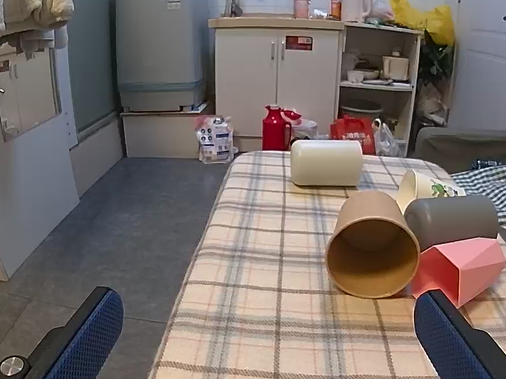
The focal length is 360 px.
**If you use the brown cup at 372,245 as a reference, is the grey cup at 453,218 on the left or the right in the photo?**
right

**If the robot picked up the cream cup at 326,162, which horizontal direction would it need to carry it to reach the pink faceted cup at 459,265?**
right

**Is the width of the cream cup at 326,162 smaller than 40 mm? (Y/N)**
N.

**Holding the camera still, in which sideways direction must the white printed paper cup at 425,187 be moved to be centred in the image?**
left

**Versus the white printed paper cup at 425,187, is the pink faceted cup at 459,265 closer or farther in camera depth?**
closer

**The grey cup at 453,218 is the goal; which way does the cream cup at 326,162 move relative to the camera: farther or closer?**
closer

